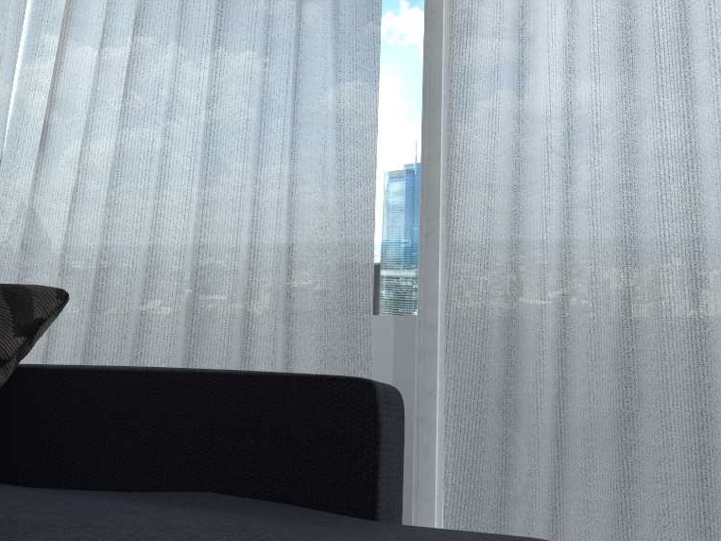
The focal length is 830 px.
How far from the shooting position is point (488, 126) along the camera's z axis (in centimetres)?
196

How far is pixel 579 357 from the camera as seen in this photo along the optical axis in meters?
1.79

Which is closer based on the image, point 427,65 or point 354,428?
point 354,428

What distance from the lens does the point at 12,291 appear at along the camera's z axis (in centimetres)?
142

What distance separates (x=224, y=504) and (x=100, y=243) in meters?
1.26

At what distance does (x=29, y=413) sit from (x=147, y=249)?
794mm

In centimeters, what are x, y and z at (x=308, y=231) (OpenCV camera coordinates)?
(-13, -10, 204)

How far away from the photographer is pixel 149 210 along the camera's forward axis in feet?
7.15

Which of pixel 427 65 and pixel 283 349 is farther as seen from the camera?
pixel 427 65

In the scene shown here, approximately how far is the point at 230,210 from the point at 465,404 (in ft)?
2.54

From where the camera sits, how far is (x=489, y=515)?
5.73 feet

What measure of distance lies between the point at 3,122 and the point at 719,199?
6.25ft

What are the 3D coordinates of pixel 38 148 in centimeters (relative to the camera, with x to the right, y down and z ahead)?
(-93, -35, 236)

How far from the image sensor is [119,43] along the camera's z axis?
2.35 meters

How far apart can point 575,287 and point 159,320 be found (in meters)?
1.02

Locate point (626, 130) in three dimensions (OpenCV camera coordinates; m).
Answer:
(0.57, -0.30, 1.80)

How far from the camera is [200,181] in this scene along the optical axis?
6.91ft

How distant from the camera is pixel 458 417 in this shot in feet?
5.96

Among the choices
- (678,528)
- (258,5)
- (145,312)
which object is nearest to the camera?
(678,528)

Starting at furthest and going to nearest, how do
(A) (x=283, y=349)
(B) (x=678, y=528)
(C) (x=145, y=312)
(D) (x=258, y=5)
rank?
(D) (x=258, y=5)
(C) (x=145, y=312)
(A) (x=283, y=349)
(B) (x=678, y=528)

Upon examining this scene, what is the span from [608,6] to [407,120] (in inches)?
22.0

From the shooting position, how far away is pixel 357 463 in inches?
48.8
